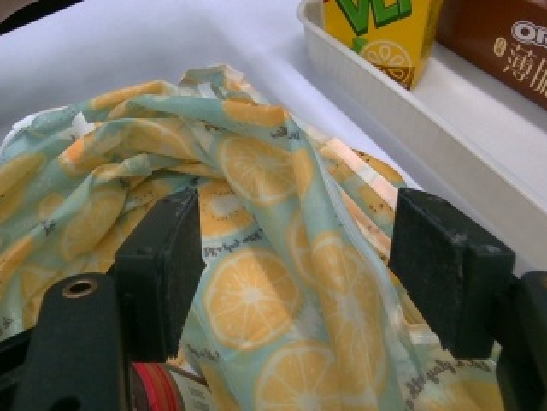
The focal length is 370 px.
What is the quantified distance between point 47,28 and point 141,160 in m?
0.306

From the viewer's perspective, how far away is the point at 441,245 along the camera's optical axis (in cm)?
7.4

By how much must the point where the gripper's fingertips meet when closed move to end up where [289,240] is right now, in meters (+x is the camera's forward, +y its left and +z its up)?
(0.048, 0.003, -0.007)

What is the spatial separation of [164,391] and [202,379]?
0.073m

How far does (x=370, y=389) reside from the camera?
98 mm

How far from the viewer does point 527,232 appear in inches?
6.54

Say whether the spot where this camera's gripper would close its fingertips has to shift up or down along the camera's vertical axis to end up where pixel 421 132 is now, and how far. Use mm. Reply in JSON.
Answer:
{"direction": "up", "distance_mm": 48}

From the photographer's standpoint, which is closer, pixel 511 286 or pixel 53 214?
pixel 511 286

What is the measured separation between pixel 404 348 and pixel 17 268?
7.20 inches

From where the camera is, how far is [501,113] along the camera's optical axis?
0.226 meters

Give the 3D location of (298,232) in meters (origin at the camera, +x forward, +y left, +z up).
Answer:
(0.159, -0.011, -0.011)

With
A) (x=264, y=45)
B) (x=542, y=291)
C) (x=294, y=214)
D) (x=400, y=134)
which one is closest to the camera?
(x=542, y=291)

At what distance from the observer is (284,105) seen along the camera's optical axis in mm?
269

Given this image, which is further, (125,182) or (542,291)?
(125,182)

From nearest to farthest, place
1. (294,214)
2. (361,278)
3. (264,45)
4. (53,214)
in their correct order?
1. (361,278)
2. (294,214)
3. (53,214)
4. (264,45)

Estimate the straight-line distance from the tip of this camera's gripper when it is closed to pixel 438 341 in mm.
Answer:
64

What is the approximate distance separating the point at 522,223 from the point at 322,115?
13.8 cm

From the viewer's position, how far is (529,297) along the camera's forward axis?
0.062 meters

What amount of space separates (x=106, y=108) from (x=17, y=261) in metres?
0.095

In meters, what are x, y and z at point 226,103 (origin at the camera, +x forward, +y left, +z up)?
(0.164, 0.021, 0.045)

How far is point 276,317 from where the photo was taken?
0.184 m

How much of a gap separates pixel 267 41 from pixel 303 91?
0.075 meters

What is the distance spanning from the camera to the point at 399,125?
0.720 ft

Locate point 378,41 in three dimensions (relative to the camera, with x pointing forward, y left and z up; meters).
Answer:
(0.233, -0.066, 0.103)

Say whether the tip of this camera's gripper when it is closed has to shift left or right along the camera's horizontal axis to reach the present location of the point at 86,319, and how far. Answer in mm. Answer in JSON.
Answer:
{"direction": "left", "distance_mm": 42}

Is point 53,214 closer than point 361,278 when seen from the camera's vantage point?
No

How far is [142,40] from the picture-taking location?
0.355m
